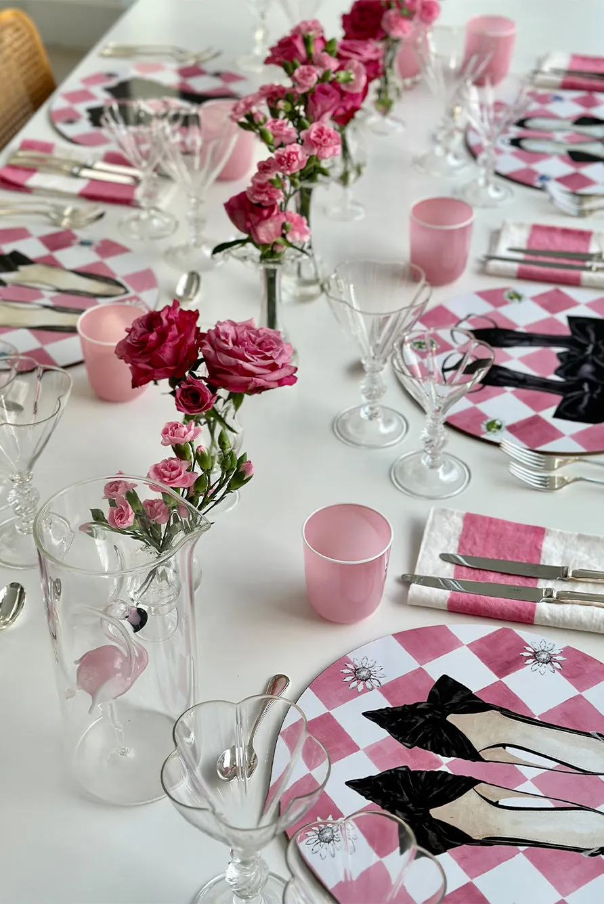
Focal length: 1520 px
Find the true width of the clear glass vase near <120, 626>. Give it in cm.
11.9 centimetres.
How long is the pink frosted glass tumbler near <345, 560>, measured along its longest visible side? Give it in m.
0.110 metres.
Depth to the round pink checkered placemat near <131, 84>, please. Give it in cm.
226.8 centimetres.
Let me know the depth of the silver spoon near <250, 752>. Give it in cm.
124.3 centimetres.
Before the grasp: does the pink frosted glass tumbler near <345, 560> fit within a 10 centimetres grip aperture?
Yes.
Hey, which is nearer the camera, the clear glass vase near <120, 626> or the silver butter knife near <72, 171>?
The clear glass vase.
